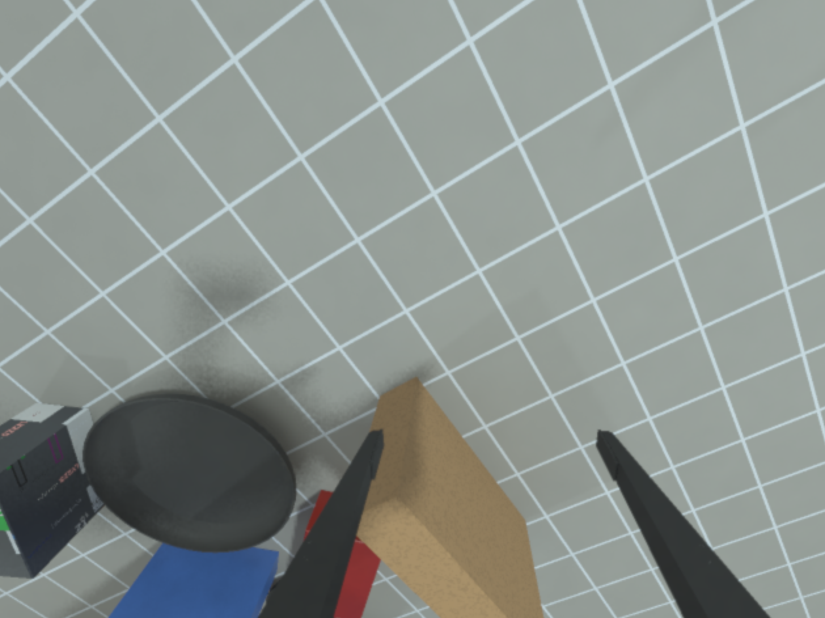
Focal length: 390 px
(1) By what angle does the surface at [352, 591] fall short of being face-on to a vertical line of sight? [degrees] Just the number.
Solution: 0
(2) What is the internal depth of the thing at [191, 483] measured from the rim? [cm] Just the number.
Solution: 1.6
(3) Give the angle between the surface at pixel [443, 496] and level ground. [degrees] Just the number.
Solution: 90
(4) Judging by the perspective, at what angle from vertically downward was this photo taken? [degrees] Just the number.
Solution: 23
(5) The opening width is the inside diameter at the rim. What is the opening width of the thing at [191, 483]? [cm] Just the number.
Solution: 15.5
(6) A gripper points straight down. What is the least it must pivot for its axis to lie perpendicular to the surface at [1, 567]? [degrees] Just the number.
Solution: 0
